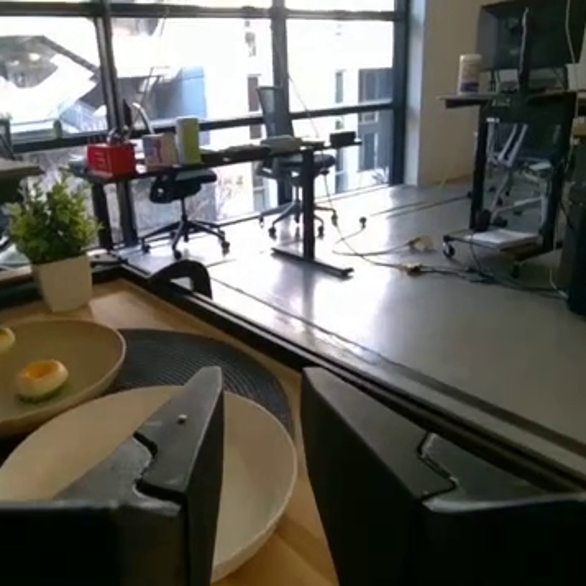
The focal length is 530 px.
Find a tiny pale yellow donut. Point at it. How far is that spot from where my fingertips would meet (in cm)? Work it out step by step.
Where the fingertips would meet: at (272, 387), depth ≈ 10.9 cm
Tiny pale yellow donut: at (43, 375), depth ≈ 47.4 cm
Forward = object depth - fingertip depth = 47.4 - 10.9 = 36.5 cm
Right of the fingertips ≈ -16.8 cm
Down from the fingertips ≈ 5.2 cm
Total distance = √(forward² + right² + down²) = √(36.5² + (-16.8)² + 5.2²) = 40.5 cm
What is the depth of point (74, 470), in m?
0.379
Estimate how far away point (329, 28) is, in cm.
446.3
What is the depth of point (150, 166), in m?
2.611
